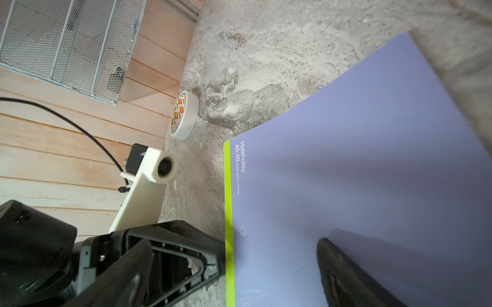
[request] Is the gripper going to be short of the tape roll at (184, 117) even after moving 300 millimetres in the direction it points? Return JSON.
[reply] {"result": false}
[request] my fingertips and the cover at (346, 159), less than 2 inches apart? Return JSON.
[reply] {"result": false}
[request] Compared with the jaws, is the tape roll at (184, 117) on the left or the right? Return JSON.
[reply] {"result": "left"}
